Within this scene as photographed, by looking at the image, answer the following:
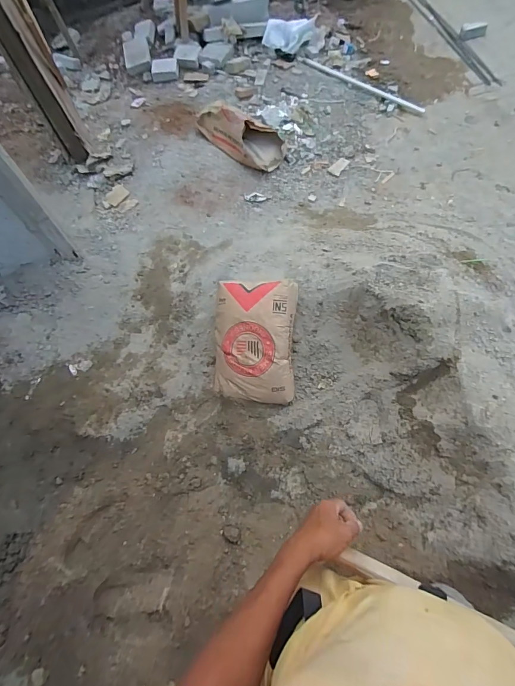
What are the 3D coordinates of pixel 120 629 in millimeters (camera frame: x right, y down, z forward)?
(-494, 1032, 1354)

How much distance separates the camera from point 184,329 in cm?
202.4

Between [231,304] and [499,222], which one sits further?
[499,222]

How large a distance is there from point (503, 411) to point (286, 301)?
3.089ft

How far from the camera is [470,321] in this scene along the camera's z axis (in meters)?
1.507

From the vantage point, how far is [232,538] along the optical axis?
153.5 centimetres

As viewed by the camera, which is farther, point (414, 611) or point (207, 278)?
point (207, 278)

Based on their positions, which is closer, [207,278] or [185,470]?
[185,470]

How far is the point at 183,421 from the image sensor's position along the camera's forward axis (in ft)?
6.066

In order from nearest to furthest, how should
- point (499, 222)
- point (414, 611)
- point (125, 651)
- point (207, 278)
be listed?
point (414, 611)
point (125, 651)
point (207, 278)
point (499, 222)

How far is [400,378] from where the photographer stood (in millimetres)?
1595

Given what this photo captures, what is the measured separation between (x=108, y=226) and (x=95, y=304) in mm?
664

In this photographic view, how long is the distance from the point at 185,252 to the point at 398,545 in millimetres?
1822

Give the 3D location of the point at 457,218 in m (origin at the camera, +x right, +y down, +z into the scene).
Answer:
(1.229, -0.767, 2.314)

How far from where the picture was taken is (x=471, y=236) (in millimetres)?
2110

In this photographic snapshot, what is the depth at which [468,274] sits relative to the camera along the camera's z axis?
1761 mm

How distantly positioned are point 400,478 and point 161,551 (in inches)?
39.55

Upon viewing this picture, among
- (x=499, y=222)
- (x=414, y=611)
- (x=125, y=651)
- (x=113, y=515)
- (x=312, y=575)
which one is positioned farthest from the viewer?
(x=499, y=222)

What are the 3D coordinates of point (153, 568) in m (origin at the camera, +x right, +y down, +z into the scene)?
(-0.399, 0.860, 1.435)

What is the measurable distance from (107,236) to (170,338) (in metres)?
0.913

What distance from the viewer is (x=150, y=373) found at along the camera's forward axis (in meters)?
1.983

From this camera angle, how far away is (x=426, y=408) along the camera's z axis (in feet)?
4.991

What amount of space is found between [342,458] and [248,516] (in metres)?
0.479
